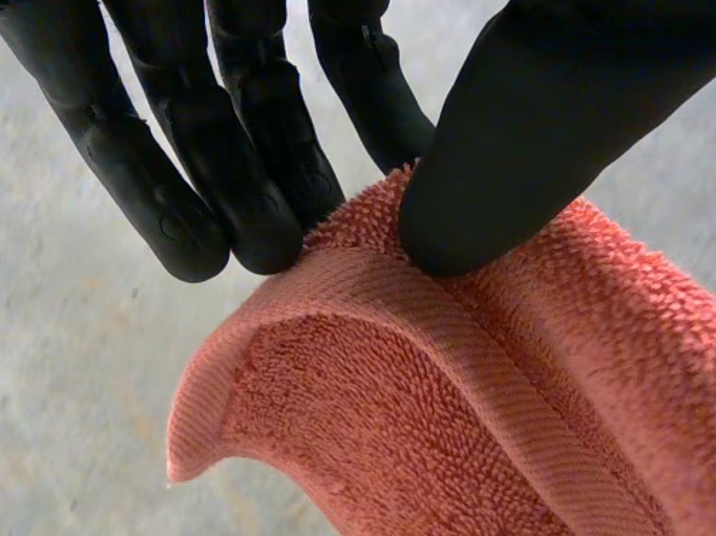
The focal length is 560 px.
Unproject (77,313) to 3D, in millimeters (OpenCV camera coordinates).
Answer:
(-334, 54, 645)

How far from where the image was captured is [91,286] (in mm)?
654

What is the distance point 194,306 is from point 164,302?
3.6 cm

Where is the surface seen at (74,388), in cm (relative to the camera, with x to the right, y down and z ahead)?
(-33.0, 14.1, 62.8)

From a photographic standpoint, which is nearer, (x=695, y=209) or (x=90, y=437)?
(x=90, y=437)

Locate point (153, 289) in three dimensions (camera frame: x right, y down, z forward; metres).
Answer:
(-0.249, 0.026, 0.664)

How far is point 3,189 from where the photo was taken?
652mm

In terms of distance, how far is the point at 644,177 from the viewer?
0.86 meters

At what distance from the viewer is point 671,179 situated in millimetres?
869

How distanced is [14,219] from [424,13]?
660mm

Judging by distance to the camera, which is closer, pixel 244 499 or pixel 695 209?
pixel 244 499

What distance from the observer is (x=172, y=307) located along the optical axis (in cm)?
66.5

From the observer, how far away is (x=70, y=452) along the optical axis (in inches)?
24.11

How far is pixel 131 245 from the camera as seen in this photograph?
26.54 inches

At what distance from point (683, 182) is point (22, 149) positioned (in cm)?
92.8

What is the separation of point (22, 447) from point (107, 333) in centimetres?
15.6

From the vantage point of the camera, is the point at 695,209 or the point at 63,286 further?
the point at 695,209

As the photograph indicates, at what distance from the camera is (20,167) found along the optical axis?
66.0 centimetres

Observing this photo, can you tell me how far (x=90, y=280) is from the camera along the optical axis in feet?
2.15

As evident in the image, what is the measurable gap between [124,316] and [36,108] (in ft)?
0.94

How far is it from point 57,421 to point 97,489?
91mm
